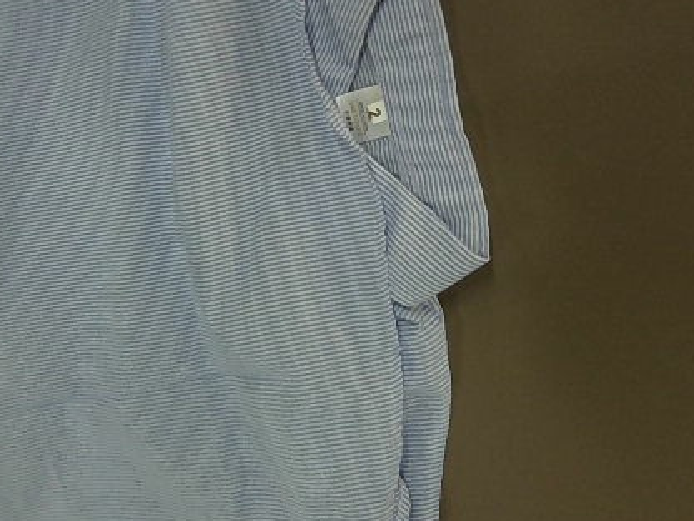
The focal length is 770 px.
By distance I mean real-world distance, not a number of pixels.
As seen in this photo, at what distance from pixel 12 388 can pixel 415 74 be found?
12.81 inches

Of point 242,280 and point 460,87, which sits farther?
point 242,280

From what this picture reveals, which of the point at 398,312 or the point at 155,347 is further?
the point at 155,347

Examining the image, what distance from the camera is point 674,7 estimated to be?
319mm

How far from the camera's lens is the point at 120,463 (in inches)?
18.60

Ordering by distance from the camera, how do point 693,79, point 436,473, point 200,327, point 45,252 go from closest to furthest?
point 693,79, point 436,473, point 200,327, point 45,252

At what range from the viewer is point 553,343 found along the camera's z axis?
0.36m

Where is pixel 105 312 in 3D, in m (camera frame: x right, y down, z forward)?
(-0.144, 0.031, 0.459)

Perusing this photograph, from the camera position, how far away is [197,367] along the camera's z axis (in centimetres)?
43.8

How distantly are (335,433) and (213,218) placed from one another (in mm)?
131

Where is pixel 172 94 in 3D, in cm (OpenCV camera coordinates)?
(-9.3, -8.8, 40.4)

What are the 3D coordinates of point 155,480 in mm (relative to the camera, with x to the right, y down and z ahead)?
(-115, 131, 464)

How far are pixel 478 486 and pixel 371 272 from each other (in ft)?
0.40

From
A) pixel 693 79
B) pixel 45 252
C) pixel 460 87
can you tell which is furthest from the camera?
pixel 45 252

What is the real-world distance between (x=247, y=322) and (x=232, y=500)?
0.352 feet

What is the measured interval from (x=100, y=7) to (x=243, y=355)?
213 mm

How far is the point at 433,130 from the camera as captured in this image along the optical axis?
0.36 meters

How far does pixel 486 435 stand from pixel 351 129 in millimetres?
166

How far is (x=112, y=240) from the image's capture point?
0.45m

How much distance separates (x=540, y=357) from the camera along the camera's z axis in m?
0.37

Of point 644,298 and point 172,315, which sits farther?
point 172,315

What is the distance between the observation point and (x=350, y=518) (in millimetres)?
405

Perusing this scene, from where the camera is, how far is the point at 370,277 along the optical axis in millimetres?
379
